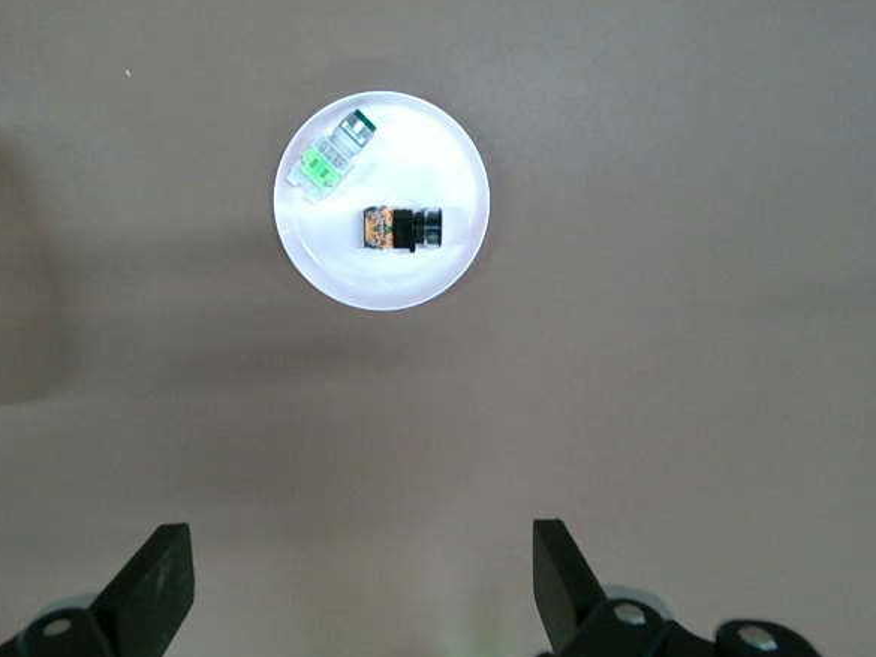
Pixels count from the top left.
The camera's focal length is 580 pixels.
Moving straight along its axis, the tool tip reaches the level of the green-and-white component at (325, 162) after 331 millimetres.
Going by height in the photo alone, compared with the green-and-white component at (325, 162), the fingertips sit lower.
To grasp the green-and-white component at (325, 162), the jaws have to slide left.
